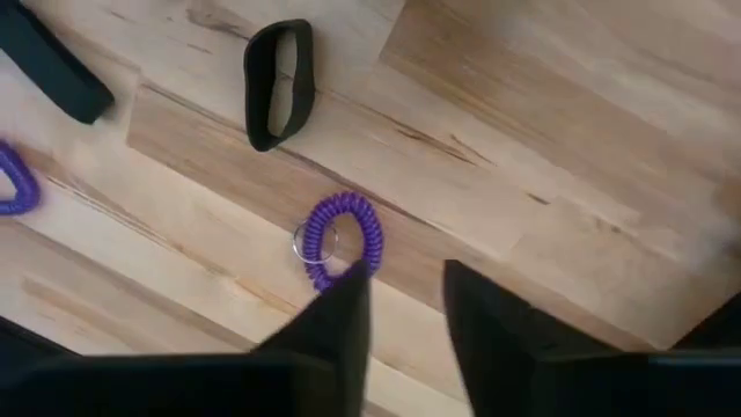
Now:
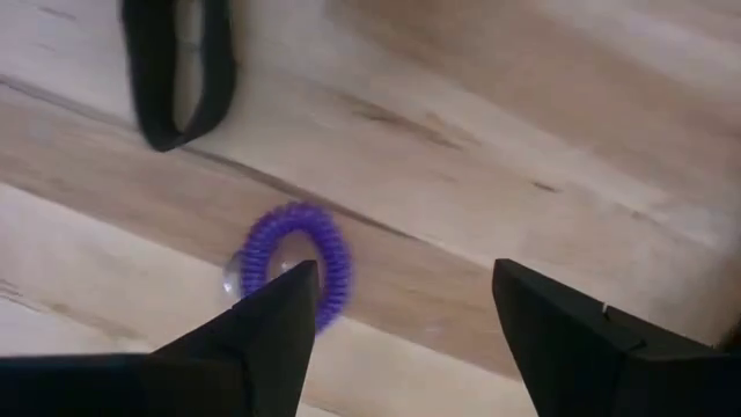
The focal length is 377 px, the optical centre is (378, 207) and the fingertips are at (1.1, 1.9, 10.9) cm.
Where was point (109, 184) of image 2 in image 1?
[220, 166]
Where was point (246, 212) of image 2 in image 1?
[311, 194]
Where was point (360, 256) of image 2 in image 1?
[390, 234]
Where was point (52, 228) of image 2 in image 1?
[179, 192]
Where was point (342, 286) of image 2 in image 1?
[375, 256]
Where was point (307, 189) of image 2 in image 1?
[356, 182]
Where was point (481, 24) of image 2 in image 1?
[499, 74]
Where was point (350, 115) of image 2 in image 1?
[393, 132]
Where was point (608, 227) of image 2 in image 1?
[588, 236]
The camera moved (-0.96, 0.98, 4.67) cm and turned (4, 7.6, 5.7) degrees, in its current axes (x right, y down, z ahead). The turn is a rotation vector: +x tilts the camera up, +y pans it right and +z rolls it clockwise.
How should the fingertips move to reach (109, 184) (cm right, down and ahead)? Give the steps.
In image 1: (220, 166)
Lens distortion: small
With the camera's turn undone = (220, 166) rotated by (-4, -7.6, -5.7) degrees = (156, 210)
Parallax in x = 156 - 109 = 47 px
Pixels from centre = 156 - 378 = -222 px
Depth = (focal length * move right - pixels from centre * move ahead) / parallax = (377 * (-0.96) - (-222) * 4.67) / 47 = (-361.92 - (-1036.74)) / 47 = 674.82 / 47 = 14.4 cm
Right of the camera = (x - centre x) * depth / focal length = (109 - 378) * 14.4 / 377 = -10.3 cm
Down from the camera = (y - centre y) * depth / focal length = (184 - 207) * 14.4 / 377 = -0.9 cm
From the fingertips = (right, down, depth) - fingertips = (-10.3, -0.9, 14.4) - (1.1, 1.9, 10.9) = (-11.4, -2.8, 3.5) cm
Would closing now pinch that exact spot? no
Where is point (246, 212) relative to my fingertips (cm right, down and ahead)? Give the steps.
In image 1: (311, 194)
Lens distortion: small
With the camera's turn undone = (311, 194) rotated by (-4, -7.6, -5.7) degrees = (258, 230)
Parallax in y = 230 - 212 = 18 px
Pixels from centre = 230 - 207 = 23 px
Depth = (focal length * move down - pixels from centre * move ahead) / parallax = (377 * 0.98 - 23 * 4.67) / 18 = (369.46 - 107.41) / 18 = 262.05 / 18 = 14.6 cm
Right of the camera = (x - centre x) * depth / focal length = (246 - 378) * 14.6 / 377 = -5.1 cm
Down from the camera = (y - centre y) * depth / focal length = (212 - 207) * 14.6 / 377 = 0.2 cm
From the fingertips = (right, down, depth) - fingertips = (-5.1, 0.2, 14.6) - (1.1, 1.9, 10.9) = (-6.2, -1.7, 3.7) cm
Would closing now pinch that exact spot? no
